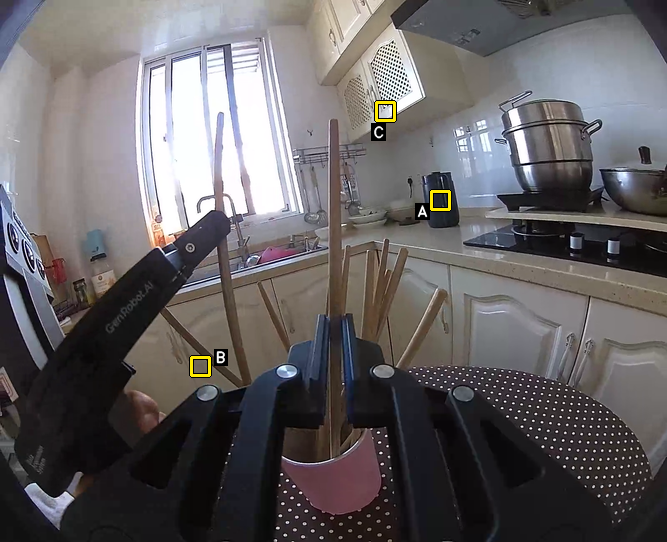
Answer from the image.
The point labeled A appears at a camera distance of 971 mm.
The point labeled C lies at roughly 1112 mm from the camera.
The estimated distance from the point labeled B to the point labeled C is 1410 mm.
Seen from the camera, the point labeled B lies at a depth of 827 mm.
